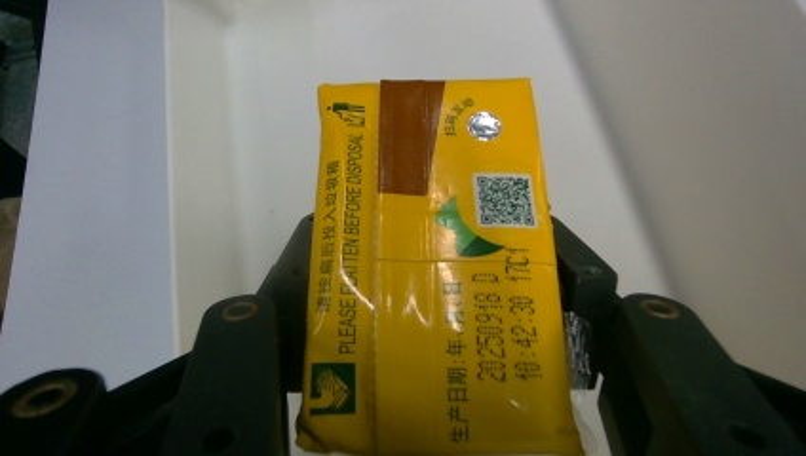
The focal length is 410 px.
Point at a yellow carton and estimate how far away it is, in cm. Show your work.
Pixel: (438, 375)
Edges: (312, 266), (554, 266)
Size in pixels = 554 - 312 = 242 px
True size ~ 4.3 cm
Distance from the camera = focal length * true size / size in pixels = 410 * 4.3 / 242 = 7.3 cm
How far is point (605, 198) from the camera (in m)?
0.174
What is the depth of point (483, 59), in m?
0.203
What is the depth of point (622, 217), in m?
0.170
